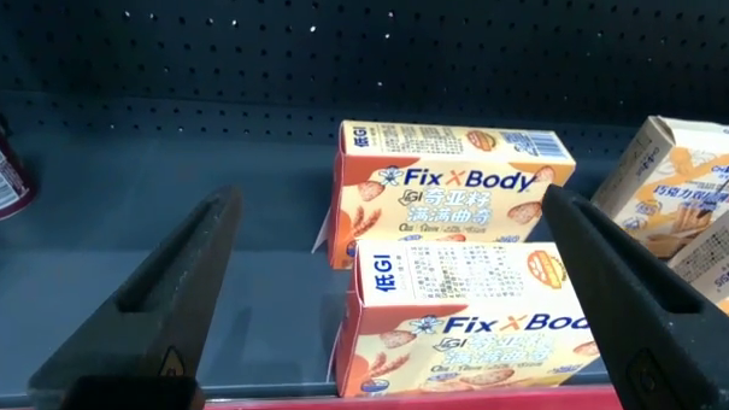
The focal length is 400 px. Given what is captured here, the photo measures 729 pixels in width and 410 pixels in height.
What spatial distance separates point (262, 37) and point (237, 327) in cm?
25.7

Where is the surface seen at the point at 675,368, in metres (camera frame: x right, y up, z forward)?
(0.054, -0.029, 0.069)

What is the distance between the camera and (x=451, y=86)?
417 mm

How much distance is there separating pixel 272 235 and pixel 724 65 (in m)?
0.512

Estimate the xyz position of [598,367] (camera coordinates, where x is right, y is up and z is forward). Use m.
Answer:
(0.177, -0.122, 0.297)

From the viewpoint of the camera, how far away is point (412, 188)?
27.6 cm

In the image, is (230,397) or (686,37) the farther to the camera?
(686,37)

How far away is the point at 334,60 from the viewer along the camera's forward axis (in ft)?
1.277

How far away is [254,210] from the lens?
38.1 centimetres

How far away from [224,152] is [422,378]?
30.9cm

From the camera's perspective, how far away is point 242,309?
0.313 m

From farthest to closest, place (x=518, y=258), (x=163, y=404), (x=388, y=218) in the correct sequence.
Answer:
1. (x=388, y=218)
2. (x=518, y=258)
3. (x=163, y=404)

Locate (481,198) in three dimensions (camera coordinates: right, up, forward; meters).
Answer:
(0.086, 0.005, 0.291)

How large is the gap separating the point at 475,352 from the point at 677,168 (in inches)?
8.90

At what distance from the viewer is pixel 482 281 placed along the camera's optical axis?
0.195 meters

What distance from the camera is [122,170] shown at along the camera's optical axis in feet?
1.305

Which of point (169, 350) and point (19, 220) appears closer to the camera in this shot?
point (169, 350)

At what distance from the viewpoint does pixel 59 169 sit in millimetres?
391

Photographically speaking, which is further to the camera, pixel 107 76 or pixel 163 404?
pixel 107 76

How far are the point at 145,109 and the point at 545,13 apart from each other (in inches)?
16.01

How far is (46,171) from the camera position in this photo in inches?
15.25

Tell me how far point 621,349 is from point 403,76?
35.9cm

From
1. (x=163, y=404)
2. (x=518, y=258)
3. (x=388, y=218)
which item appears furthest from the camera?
(x=388, y=218)
